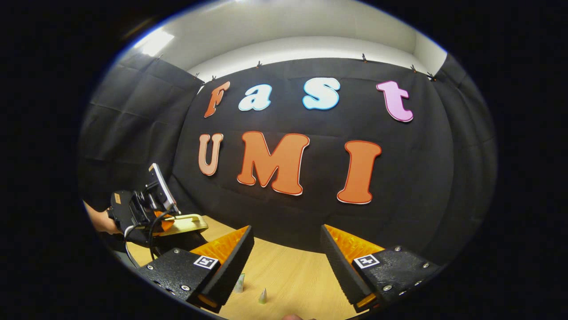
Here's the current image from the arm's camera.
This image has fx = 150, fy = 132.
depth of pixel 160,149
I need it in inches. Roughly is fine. Roughly 37 inches
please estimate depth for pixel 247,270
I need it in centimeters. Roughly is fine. Roughly 47 centimeters
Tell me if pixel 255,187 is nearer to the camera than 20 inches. No
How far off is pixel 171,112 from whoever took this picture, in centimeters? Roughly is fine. Roughly 94 centimeters
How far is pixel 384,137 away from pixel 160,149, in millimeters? Roughly 1563 millimeters
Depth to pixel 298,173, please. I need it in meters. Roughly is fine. Roughly 0.61 meters
